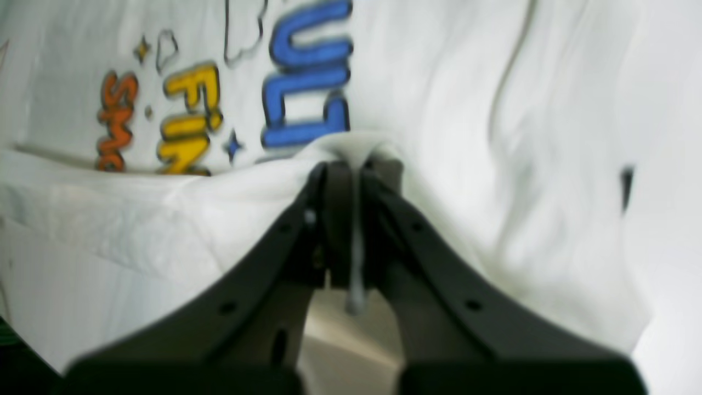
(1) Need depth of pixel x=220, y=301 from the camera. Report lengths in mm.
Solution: Around 60 mm.
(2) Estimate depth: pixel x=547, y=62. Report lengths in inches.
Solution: Estimated at 6 in.
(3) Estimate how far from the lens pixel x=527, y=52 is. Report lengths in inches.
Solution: Around 6 in.
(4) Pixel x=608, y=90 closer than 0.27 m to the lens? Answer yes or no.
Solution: yes
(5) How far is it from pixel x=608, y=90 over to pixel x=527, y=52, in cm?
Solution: Close to 4 cm.
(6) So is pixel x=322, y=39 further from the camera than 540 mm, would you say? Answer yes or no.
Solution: no
